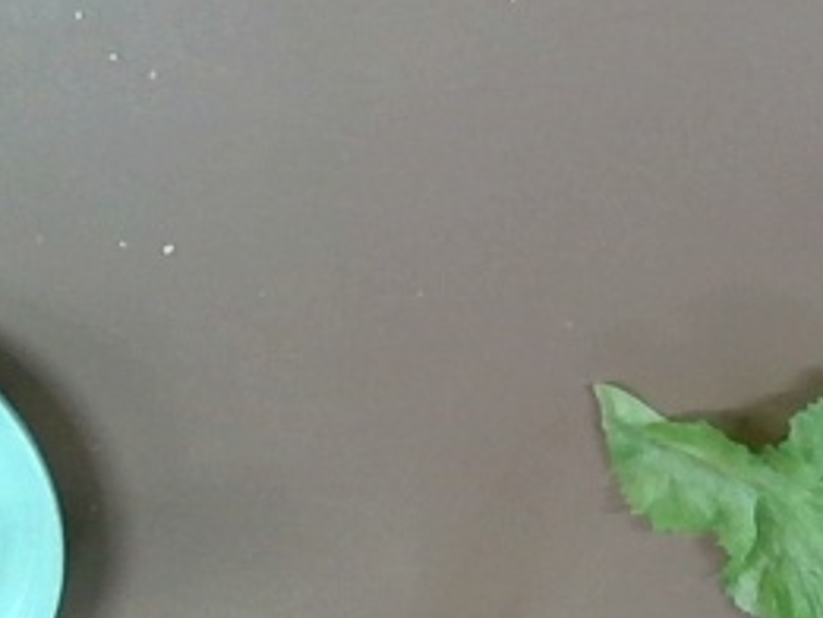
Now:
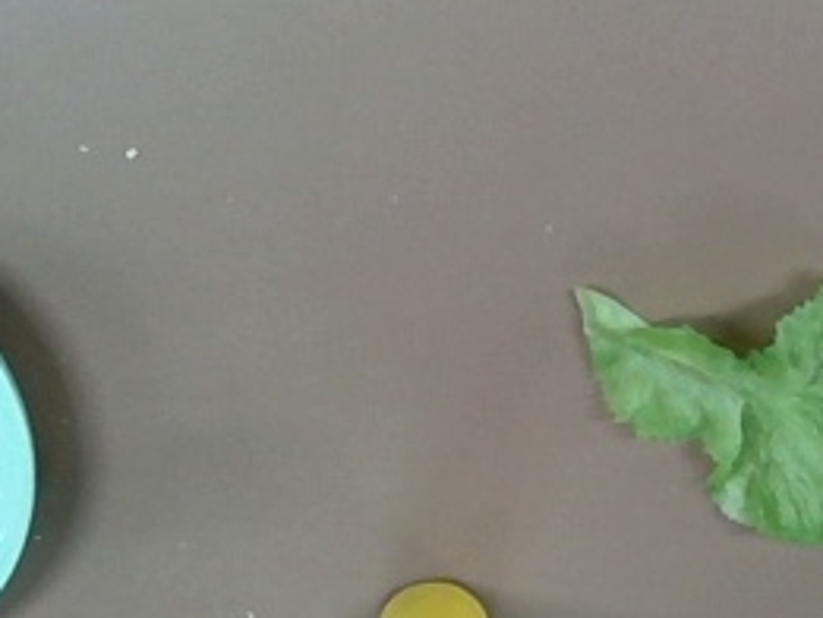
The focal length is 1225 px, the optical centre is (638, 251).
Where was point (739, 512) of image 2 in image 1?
[752, 605]
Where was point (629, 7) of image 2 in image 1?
[648, 114]
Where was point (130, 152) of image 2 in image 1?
[167, 248]
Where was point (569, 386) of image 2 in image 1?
[586, 478]
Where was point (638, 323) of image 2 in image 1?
[655, 417]
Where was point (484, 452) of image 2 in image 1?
[502, 543]
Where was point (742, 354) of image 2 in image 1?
[756, 449]
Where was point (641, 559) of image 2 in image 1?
out of view
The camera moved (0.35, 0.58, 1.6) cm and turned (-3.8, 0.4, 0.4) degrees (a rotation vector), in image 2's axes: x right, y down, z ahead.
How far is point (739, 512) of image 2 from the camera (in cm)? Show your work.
Match in image 1: (752, 605)
Lens distortion: small
Corrected for the turn = (752, 605) rotated by (3.8, -0.4, -0.4) degrees = (744, 518)
Shift in y = 518 − 512 = 6 px, too small to triangulate
Depth ≈ 50.8 cm
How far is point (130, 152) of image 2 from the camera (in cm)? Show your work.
Match in image 1: (167, 248)
Lens distortion: small
Corrected for the turn = (167, 248) rotated by (3.8, -0.4, -0.4) degrees = (156, 170)
Shift in x = 156 − 130 = 26 px
Pixels from centre = 156 − 638 = -482 px
Depth = (focal length × move right − pixels from centre × move ahead) ÷ shift = (1225 × 0.35 − (-482) × 1.6) ÷ 26 = (428.75 − (-771.2)) ÷ 26 = 1199.95 ÷ 26 = 46.2 cm
